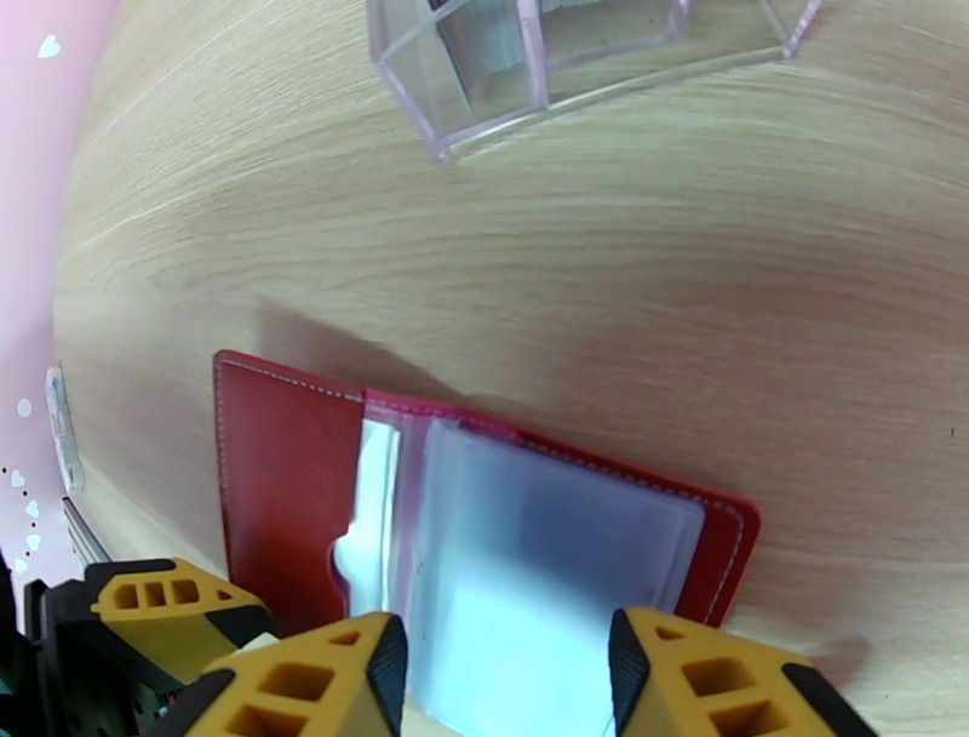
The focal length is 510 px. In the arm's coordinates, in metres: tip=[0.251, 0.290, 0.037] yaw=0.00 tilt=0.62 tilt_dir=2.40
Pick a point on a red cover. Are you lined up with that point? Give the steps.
Red cover: at (287, 423)
Where the gripper would land if it went straight down: (560, 584)
Offset right in the image: about -0.079 m
Offset up in the image: about 0.034 m
Image right, in the arm's axes = (cos(yaw), sin(yaw)) = (cos(0.00), sin(0.00)) = (1.000, 0.000)
Image up, in the arm's axes = (-sin(yaw), cos(yaw)) = (0.000, 1.000)
Move = offset right * image right + offset up * image up = -0.079 * (1.000, 0.000) + 0.034 * (0.000, 1.000) = (-0.079, 0.034) m
Goal = tip + move = (0.251, 0.290) + (-0.079, 0.034) = (0.172, 0.324) m
Distance to move = sqrt((-0.079)^2 + 0.034^2) = 0.086 m
Lined up (within 0.02 m)? 0.086 >= 0.02, so no
